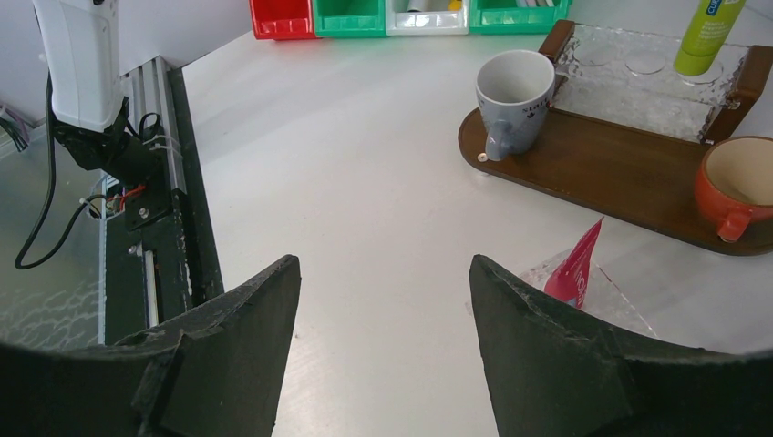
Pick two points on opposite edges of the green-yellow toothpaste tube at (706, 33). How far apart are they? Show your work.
Actual size ≈ 3.0 cm
Edge pixels: (690, 25), (723, 42)
Size in the image = √((723 - 690)² + (42 - 25)²) = 37 px
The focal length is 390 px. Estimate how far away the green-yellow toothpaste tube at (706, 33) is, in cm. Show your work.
Depth = focal length · actual size / size in the image = 390 · 3.0 / 37 = 31.6 cm
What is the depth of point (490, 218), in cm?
41.4
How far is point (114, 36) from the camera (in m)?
0.399
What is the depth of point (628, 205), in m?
0.359
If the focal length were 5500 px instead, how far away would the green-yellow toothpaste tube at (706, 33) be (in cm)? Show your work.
Depth = focal length · actual size / size in the image = 5500 · 3.0 / 37 = 445.9 cm
